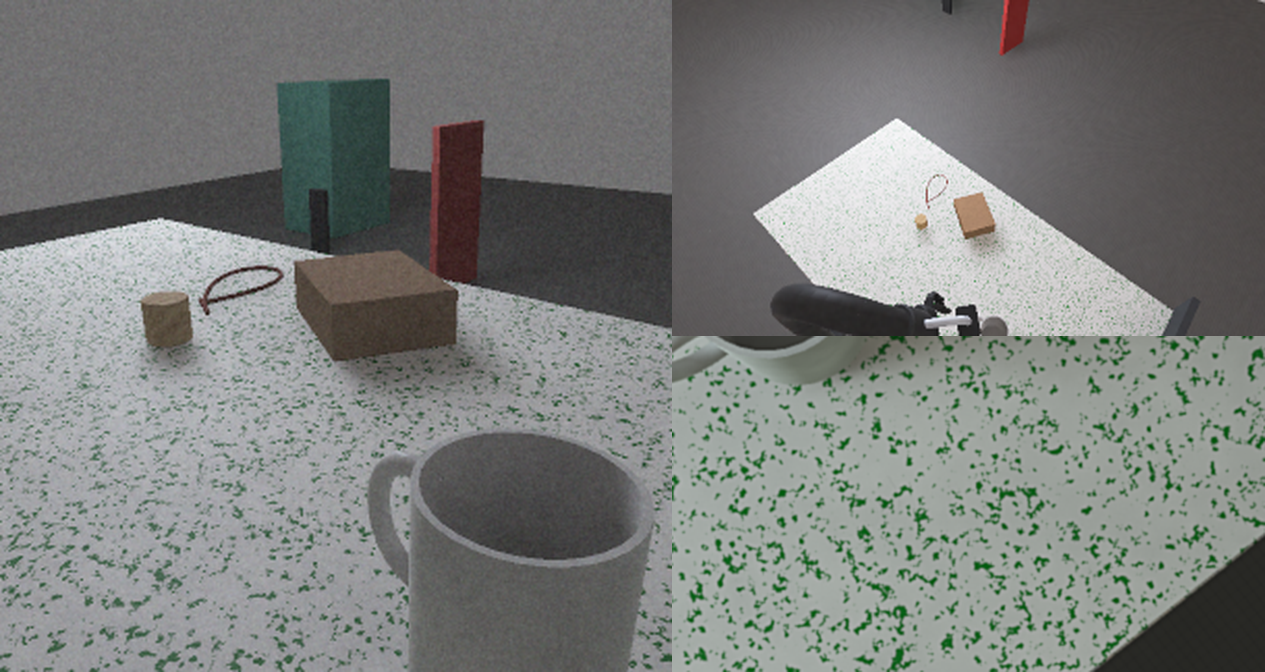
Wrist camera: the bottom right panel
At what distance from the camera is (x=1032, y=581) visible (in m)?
0.42

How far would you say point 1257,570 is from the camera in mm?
1109

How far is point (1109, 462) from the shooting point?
16.50 inches

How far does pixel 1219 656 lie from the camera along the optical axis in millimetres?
1109

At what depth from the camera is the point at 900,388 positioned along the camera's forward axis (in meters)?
0.41

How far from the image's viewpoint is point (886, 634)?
41.3 centimetres

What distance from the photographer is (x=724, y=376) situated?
402 millimetres

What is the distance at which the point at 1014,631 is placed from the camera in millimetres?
418

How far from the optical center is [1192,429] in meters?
0.42
